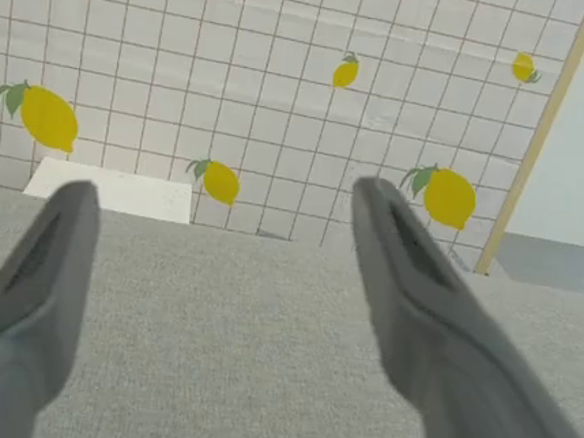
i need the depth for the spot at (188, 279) Depth: 38.3 cm.
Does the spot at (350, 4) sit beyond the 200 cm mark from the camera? No.
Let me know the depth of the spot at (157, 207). It's 87.1 cm away.
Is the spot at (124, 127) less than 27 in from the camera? No.
